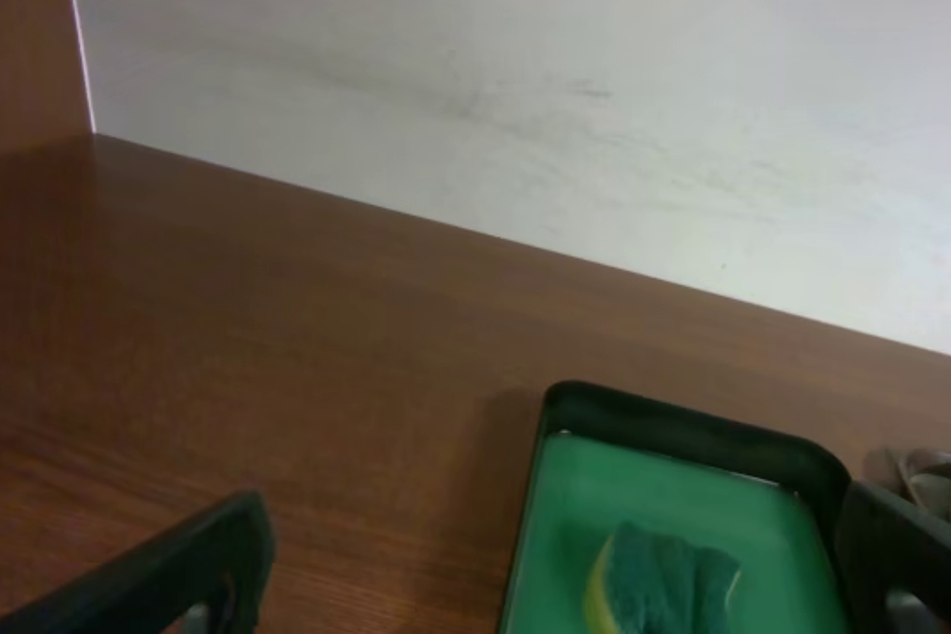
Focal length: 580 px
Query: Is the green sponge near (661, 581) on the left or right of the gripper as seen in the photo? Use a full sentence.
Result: The green sponge near (661, 581) is positioned to the gripper's right.
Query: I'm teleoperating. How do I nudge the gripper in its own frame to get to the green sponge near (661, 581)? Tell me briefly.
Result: Shift 0.047 metres right, 0.150 metres down and 0.110 metres forward.
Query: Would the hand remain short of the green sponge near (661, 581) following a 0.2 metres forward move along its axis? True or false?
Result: False
